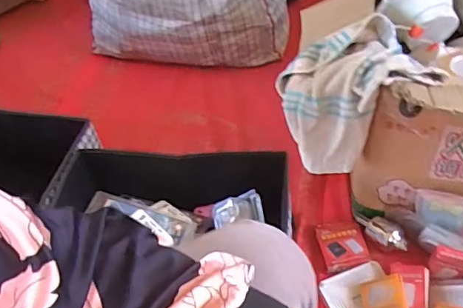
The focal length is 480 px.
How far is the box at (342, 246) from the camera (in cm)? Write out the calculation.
Edges: (328, 224), (343, 270)
Actual size ≈ 9.4 cm
Apparent size = √((343 - 328)² + (270 - 224)²) = 48 px
Depth = focal length · actual size / apparent size = 480 · 9.4 / 48 = 94.0 cm
